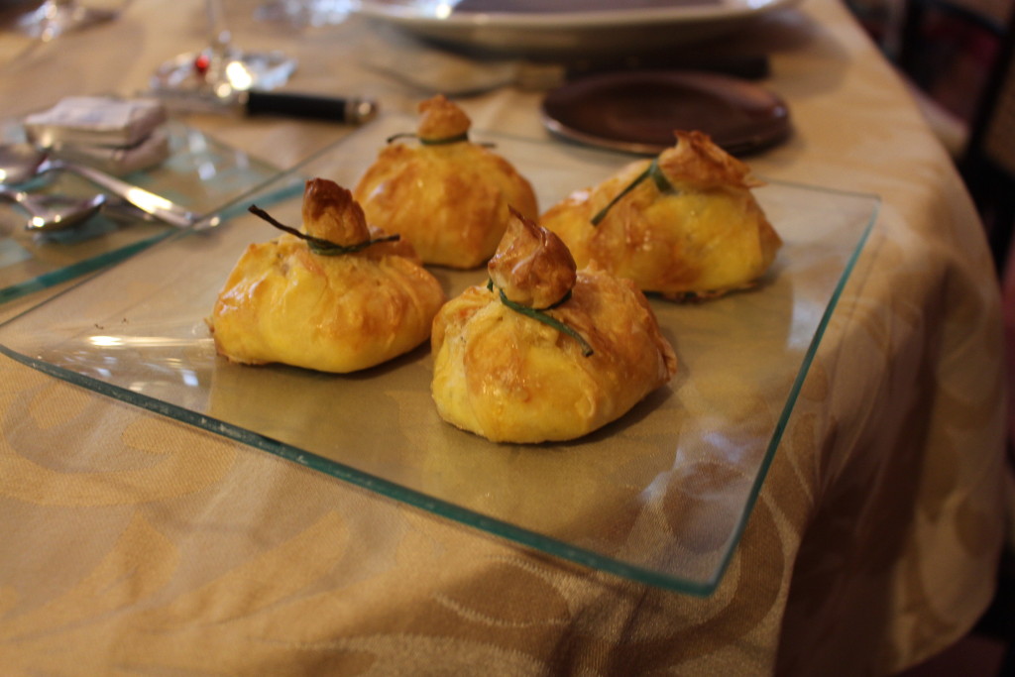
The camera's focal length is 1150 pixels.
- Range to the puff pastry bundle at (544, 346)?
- around 374 millimetres
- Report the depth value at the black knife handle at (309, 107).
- around 624 millimetres
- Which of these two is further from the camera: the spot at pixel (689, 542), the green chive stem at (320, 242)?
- the green chive stem at (320, 242)
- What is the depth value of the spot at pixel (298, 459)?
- around 348 millimetres
